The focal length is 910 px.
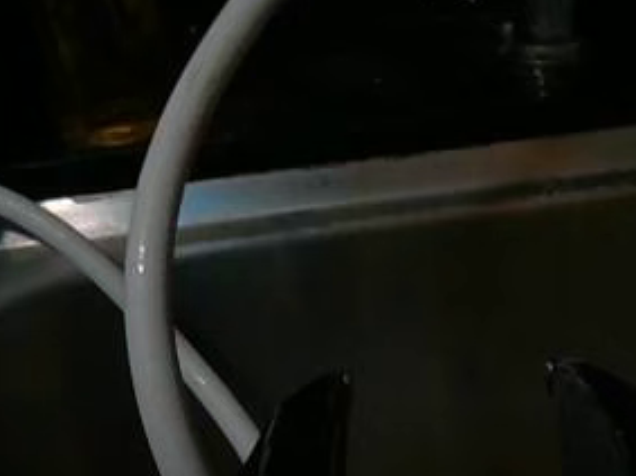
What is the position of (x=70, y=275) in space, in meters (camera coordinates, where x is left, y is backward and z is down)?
(0.091, -0.341, 0.014)

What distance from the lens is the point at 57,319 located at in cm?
33.7

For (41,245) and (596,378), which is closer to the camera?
(596,378)

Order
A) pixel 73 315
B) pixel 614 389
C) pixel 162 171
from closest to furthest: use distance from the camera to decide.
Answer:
pixel 614 389 < pixel 162 171 < pixel 73 315

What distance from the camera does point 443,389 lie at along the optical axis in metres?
0.381

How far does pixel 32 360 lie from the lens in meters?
0.334

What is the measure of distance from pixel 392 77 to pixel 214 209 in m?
0.102

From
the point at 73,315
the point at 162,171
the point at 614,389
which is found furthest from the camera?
the point at 73,315

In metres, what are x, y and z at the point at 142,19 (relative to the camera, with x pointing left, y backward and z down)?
(0.068, -0.363, -0.086)

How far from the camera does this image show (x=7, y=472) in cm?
33.2

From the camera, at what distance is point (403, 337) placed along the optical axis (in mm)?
370

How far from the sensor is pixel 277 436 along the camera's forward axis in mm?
93

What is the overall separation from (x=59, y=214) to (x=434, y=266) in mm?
148

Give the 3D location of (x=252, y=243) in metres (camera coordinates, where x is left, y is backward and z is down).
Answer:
(0.025, -0.355, 0.002)

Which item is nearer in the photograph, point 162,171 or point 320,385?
point 320,385

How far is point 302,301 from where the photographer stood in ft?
1.187

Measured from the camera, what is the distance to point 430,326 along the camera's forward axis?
1.212ft

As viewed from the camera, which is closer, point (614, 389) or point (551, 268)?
point (614, 389)

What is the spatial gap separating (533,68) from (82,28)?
0.185 m

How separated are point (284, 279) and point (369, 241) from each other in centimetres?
3.7

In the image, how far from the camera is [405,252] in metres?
0.357

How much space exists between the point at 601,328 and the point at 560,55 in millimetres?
117

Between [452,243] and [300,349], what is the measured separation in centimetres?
7.5
